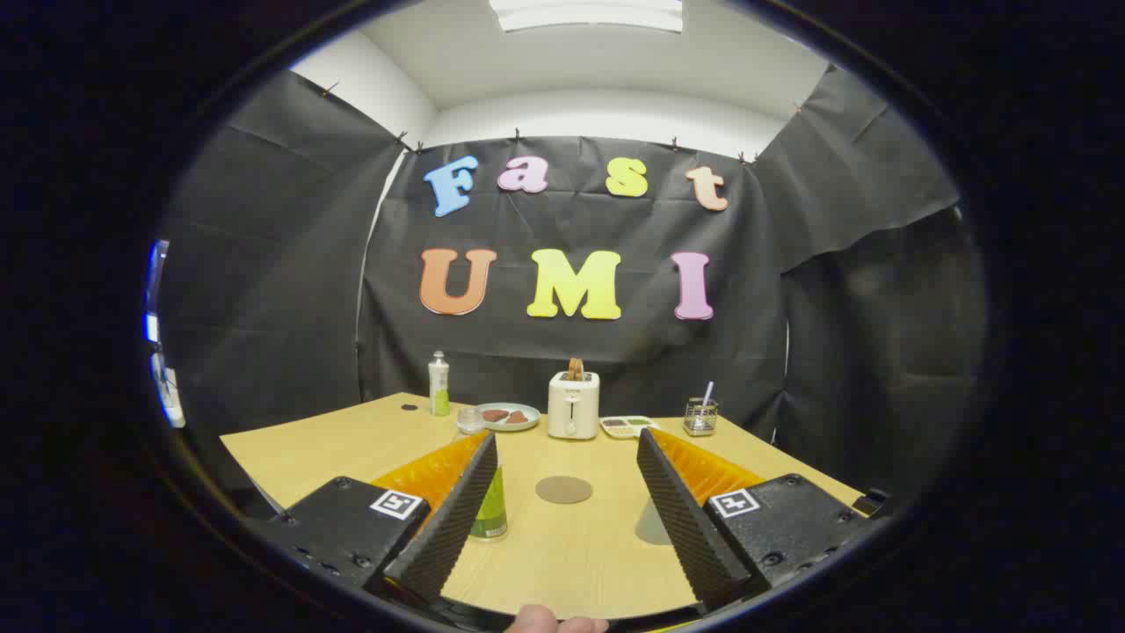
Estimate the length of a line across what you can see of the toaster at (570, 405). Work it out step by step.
Actual size ≈ 11.7 cm
Edge pixels: (548, 405), (598, 405)
Size in pixels = 598 − 548 = 50 px
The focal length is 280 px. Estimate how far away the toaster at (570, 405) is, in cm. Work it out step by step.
Depth = focal length × actual size / size in pixels = 280 × 11.7 / 50 = 65.5 cm
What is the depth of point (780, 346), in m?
0.943
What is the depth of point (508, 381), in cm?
96.1
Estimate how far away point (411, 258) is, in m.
0.994
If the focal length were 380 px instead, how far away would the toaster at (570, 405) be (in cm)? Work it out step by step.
Depth = focal length × actual size / size in pixels = 380 × 11.7 / 50 = 88.9 cm
